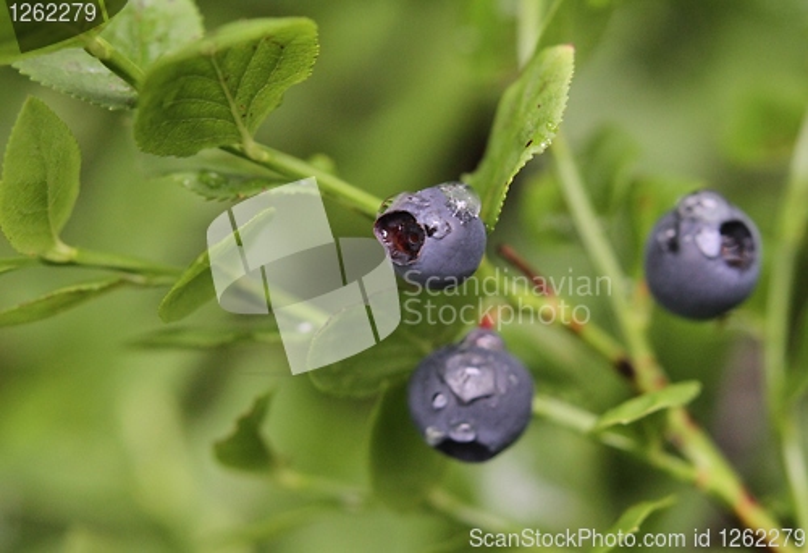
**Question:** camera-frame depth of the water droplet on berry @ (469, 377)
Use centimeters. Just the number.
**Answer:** 8.8

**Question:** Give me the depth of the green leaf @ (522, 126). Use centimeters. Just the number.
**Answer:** 8.3

